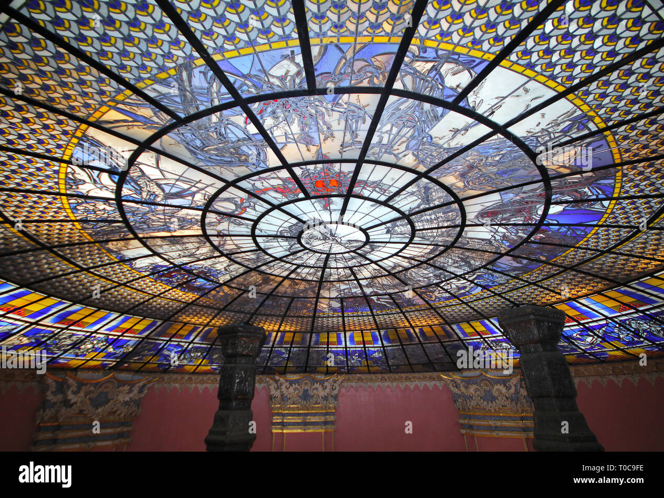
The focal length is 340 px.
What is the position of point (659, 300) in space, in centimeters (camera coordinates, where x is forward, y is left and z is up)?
(900, -871, -137)

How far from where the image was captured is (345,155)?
5461 mm

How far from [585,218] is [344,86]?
5.45 m

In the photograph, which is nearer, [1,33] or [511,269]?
[1,33]

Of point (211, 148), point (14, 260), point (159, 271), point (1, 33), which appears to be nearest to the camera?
point (1, 33)

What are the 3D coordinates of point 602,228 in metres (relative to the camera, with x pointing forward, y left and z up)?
(6.69, -5.35, 0.40)

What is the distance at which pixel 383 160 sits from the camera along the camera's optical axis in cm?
556

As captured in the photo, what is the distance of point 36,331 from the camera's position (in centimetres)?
1072

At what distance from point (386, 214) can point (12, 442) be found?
14.6 m

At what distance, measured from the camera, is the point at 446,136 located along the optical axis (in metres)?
4.98

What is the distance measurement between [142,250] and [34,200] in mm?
2402

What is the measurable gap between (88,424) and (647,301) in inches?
773

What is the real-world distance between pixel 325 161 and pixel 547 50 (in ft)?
10.3

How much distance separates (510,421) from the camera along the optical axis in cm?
1411

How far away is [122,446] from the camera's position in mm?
14100

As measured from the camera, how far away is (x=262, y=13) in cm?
340

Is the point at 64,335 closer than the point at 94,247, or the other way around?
the point at 94,247

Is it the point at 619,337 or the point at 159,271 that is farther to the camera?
the point at 619,337

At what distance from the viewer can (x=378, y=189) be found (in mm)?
6404

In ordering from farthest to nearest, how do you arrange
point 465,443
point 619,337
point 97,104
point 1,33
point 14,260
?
point 465,443
point 619,337
point 14,260
point 97,104
point 1,33

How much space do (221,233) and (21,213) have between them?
11.4 feet

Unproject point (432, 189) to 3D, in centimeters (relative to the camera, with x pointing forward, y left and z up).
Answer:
(623, -185, 110)

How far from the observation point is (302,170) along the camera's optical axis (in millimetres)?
5799
